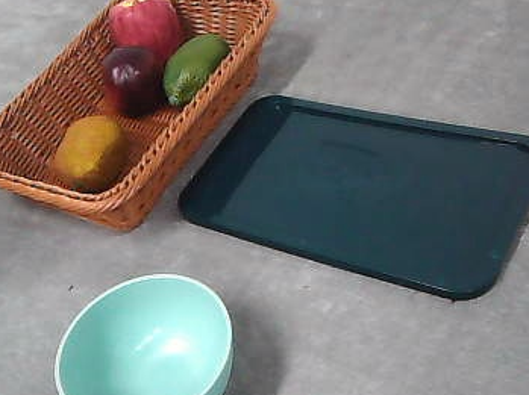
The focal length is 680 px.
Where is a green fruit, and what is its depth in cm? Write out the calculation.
Pixel: (197, 68)
Endpoints: (166, 97), (217, 35)
Span in the image = sqrt((217 - 166)^2 + (97 - 35)^2) = 80 px
Physical span ≈ 7.5 cm
Depth = focal length * physical span / span in the image = 680 * 7.5 / 80 = 63.8 cm
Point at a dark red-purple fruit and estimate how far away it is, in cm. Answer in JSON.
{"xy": [128, 80], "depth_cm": 63.1}
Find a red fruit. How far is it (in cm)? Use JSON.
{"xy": [144, 23], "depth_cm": 66.1}
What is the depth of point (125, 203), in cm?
54.5
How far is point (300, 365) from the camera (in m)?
0.469
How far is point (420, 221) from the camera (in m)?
0.513
